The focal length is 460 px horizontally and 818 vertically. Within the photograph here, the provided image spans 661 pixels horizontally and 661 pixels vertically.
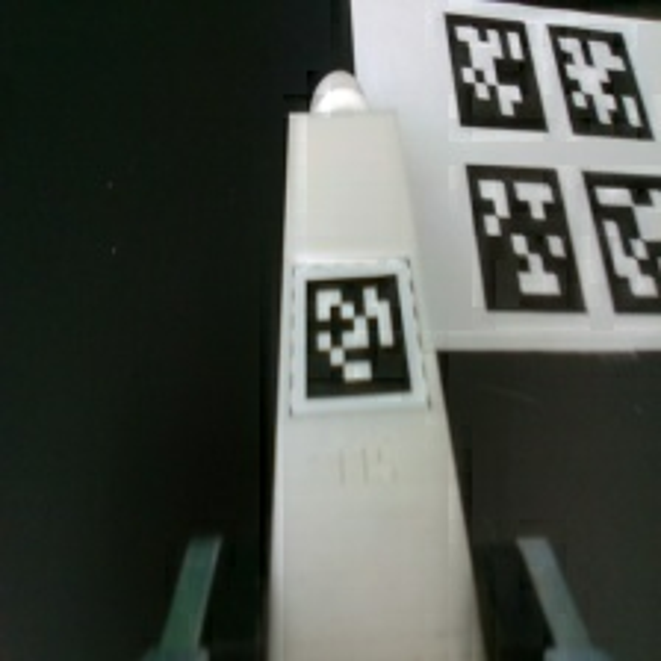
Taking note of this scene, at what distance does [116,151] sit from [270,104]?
7.0 centimetres

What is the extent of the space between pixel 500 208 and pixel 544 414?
6.0 cm

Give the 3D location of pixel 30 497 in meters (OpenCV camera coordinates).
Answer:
(-0.103, 0.033, 0.158)

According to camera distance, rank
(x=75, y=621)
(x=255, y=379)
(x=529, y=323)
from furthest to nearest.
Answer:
(x=529, y=323) > (x=255, y=379) > (x=75, y=621)

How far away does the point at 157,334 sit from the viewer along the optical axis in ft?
0.60

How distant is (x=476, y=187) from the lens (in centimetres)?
22.3

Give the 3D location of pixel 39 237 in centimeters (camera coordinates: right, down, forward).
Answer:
(-11.9, -2.0, 18.8)

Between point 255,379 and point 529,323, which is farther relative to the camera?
point 529,323

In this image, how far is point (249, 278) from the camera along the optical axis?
0.637 feet

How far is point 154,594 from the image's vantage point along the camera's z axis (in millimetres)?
154

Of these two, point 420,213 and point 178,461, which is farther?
point 420,213

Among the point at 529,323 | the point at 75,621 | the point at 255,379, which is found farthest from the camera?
the point at 529,323

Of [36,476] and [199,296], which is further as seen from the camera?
[199,296]

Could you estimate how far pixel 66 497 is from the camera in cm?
16.0

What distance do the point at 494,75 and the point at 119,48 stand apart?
0.622ft

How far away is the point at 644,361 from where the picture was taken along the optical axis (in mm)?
206

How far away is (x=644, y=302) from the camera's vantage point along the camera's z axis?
215mm

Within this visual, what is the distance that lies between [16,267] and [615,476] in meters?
0.24

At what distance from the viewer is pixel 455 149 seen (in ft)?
0.75

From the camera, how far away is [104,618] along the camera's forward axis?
0.15 m

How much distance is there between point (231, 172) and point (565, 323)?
153 millimetres

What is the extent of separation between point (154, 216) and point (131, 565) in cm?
8.3

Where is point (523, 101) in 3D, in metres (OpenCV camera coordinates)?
(0.099, -0.066, 0.245)
